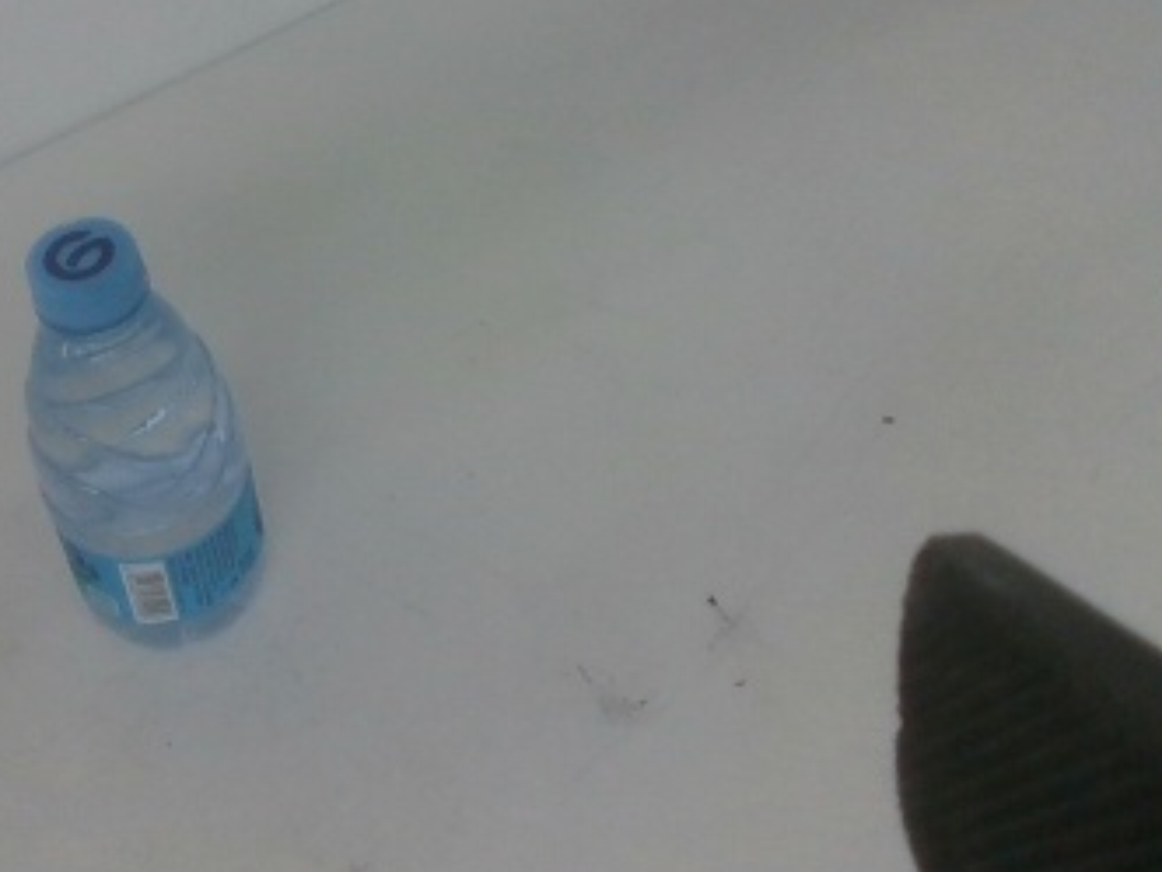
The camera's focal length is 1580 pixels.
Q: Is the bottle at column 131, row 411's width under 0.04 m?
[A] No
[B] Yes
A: [A] No
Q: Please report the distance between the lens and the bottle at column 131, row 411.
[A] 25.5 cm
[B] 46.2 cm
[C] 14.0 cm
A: [B] 46.2 cm
